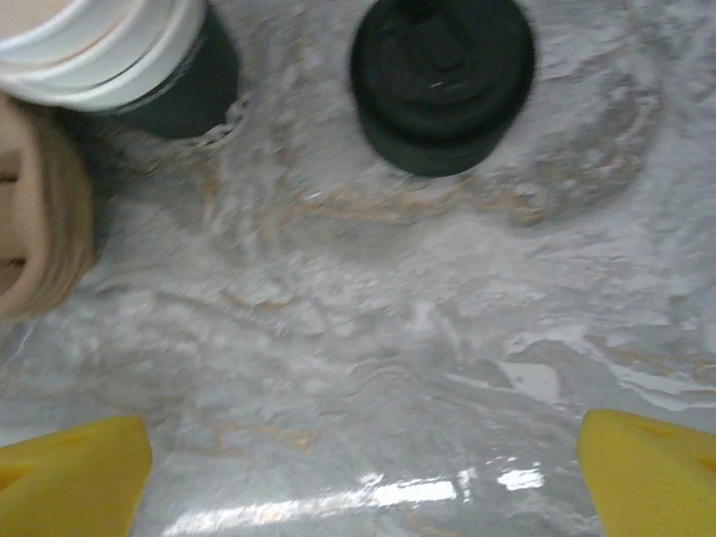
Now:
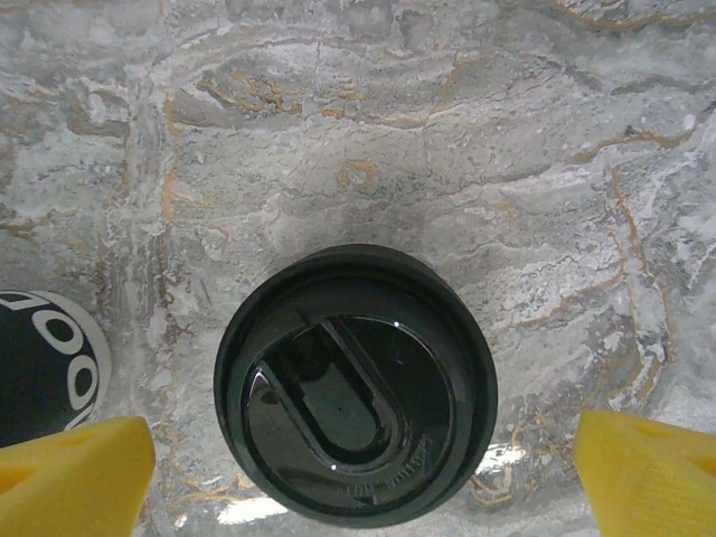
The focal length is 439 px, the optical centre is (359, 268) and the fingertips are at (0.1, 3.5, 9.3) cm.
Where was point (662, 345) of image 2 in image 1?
[655, 97]
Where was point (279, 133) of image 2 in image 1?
out of view
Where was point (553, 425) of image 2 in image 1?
[575, 156]
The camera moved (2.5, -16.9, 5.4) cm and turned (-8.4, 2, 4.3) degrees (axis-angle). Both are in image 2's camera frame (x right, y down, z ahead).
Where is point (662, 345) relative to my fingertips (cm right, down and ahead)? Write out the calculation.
Same point in image 1: (655, 97)
Lens distortion: small
Corrected for the turn = (655, 97) rotated by (8.4, -2, -4.3) degrees = (638, 0)
Disparity in y = 0 - 345 = -345 px
Pixels from centre = 0 - 268 = -268 px
Depth = (focal length * move down - pixels from centre * move ahead) / disparity = (439 * (-16.9) - (-268) * 5.4) / (-345) = (-7419.1 - (-1447.2)) / (-345) = -5971.9 / (-345) = 17.3 cm
Right of the camera: about 12.1 cm
Down from the camera: about 3.0 cm
From the fingertips = (right, down, depth) - fingertips = (12.1, 3.0, 17.3) - (0.1, 3.5, 9.3) = (12.0, -0.5, 8.0) cm
Is that point where the fingertips would close? no
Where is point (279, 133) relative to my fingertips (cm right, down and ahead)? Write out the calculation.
Same point in image 1: out of view, so can't triangulate
Estimated depth: about 16.8 cm
Right of the camera = (x - centre x) * depth / focal length = (279 - 359) * 16.8 / 439 = -3.1 cm
Down from the camera = (y - centre y) * depth / focal length = (133 - 268) * 16.8 / 439 = -5.2 cm
From the fingertips = (right, down, depth) - fingertips = (-3.1, -5.2, 16.8) - (0.1, 3.5, 9.3) = (-3.2, -8.7, 7.5) cm
Is that point where the fingertips would close? no
